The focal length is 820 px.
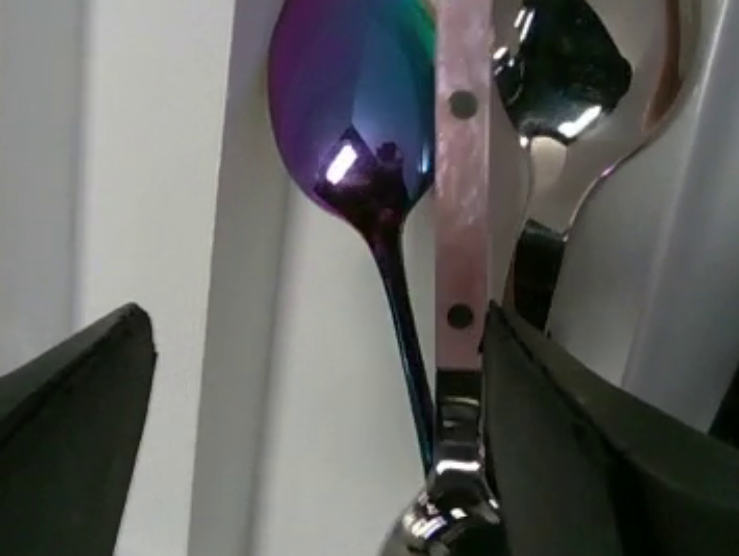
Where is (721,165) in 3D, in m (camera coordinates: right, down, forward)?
(0.073, -0.023, 0.170)

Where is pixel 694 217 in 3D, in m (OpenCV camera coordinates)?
(0.069, -0.013, 0.173)

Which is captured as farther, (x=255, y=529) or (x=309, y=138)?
(x=255, y=529)

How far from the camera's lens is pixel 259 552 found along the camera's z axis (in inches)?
10.18

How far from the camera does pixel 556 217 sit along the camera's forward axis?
0.173m

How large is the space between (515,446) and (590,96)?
73 millimetres

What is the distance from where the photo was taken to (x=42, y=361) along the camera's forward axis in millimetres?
115

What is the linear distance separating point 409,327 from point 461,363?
17 millimetres

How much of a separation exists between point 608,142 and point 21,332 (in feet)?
0.627

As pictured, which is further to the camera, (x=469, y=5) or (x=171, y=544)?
(x=171, y=544)

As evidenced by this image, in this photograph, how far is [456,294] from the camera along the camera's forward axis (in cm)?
17.8

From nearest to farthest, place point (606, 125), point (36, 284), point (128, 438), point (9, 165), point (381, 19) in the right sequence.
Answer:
point (128, 438) < point (606, 125) < point (381, 19) < point (9, 165) < point (36, 284)

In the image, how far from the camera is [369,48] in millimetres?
182

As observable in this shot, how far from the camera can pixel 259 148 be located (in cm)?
20.7

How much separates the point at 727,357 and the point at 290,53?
120mm

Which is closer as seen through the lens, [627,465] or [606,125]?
[627,465]

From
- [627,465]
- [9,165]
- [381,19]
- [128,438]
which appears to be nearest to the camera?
[627,465]

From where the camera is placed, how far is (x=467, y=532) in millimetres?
182

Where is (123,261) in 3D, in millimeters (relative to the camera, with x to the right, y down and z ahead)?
(-78, -5, 256)

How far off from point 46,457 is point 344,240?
0.410ft

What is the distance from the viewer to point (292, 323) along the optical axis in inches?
9.07

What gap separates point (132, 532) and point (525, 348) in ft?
0.681

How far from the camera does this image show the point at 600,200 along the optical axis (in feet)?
0.588
